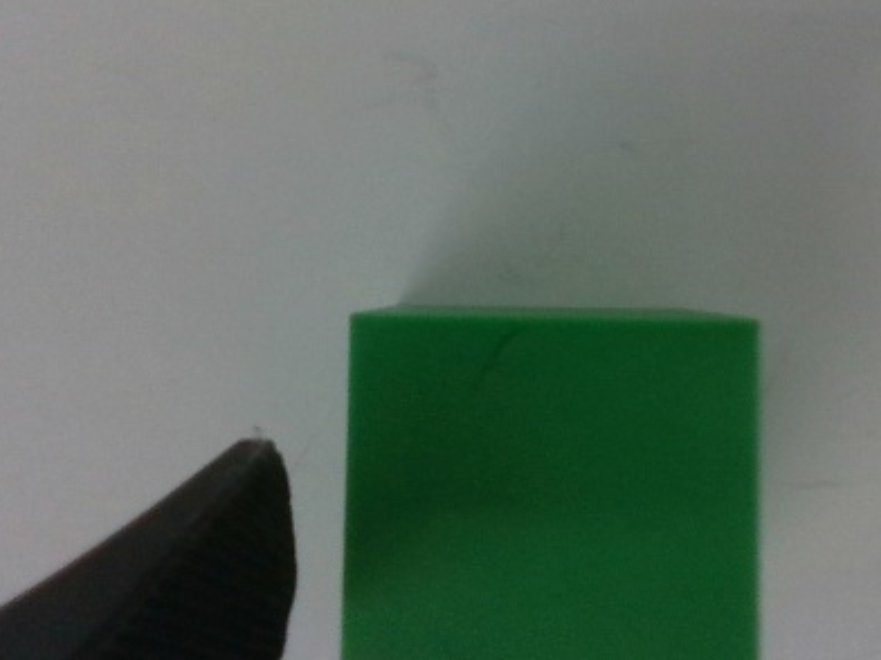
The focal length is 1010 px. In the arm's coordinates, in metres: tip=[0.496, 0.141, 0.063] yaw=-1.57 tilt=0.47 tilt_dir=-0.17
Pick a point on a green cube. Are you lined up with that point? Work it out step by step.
Green cube: at (553, 474)
Where the gripper would land: (591, 535)
Error right in the picture ≈ -0.005 m
Error up in the picture ≈ 0.007 m
Picture right, in the arm's axes = (cos(yaw), sin(yaw)) = (cos(-1.57), sin(-1.57)) = (0.001, -1.000)
Picture up, in the arm's axes = (-sin(yaw), cos(yaw)) = (1.000, 0.001)
Move = error right × picture right + error up × picture up = -0.005 × (0.001, -1.000) + 0.007 × (1.000, 0.001) = (0.007, 0.005) m
Target = tip + move = (0.496, 0.141) + (0.007, 0.005) = (0.503, 0.146) m
Length of the move = √(0.007² + 0.005²) = 0.009 m
Lined up (within 0.02 m)? 0.009 < 0.02, so yes
